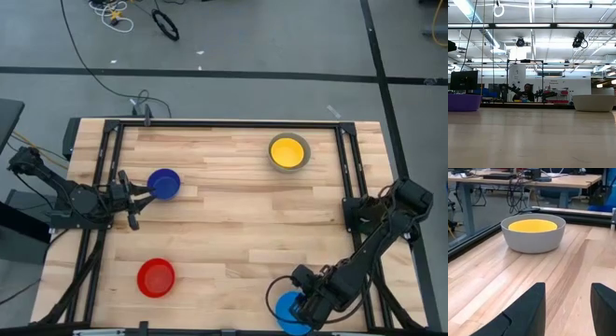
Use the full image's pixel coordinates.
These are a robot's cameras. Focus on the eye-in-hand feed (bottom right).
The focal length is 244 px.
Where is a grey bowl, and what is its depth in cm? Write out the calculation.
Position in the image: (533, 235)
Edges: (503, 233), (563, 233)
Size in the image = 563 − 503 = 60 px
True size ≈ 14.5 cm
Depth = focal length × true size / size in the image = 244 × 14.5 / 60 = 59.0 cm
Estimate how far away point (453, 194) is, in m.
3.707
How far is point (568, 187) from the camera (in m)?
2.197
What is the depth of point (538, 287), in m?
0.101
